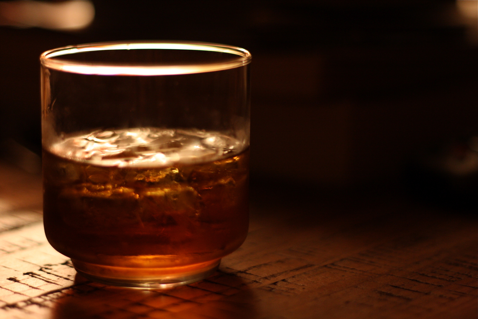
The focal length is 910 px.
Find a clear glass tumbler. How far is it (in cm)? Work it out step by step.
Pixel: (145, 158)
Edge pixels: (145, 286), (147, 43)
Size in the image = sqrt((147 - 145)^2 + (286 - 43)^2) = 243 px
Physical size ≈ 9.5 cm
Distance = focal length * physical size / size in the image = 910 * 9.5 / 243 = 35.6 cm
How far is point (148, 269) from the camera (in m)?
0.347
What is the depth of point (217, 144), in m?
0.370
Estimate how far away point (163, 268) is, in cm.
34.8
